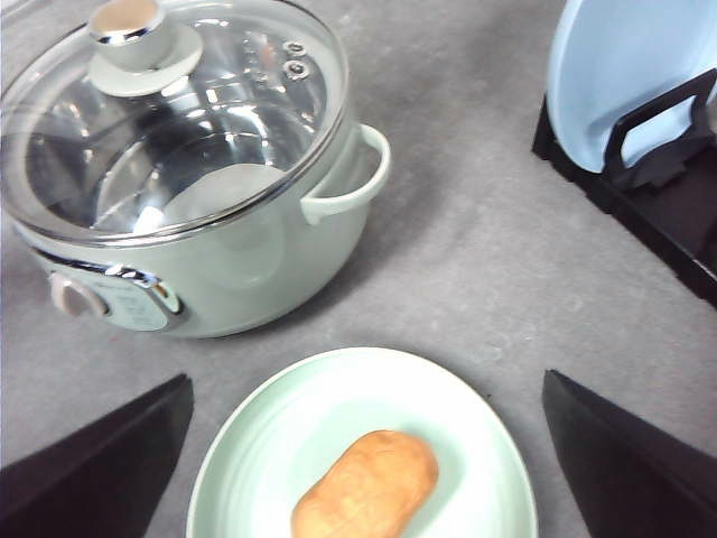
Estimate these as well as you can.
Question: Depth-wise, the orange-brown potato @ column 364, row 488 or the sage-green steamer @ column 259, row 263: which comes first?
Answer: the orange-brown potato

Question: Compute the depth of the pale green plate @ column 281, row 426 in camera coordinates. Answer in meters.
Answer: 0.338 m

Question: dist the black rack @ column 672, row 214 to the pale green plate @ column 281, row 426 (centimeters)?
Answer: 34.3 cm

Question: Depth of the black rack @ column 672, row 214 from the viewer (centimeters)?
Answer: 40.7 cm

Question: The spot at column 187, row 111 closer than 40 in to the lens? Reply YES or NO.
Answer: YES

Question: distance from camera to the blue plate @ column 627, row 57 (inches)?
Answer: 15.5 in

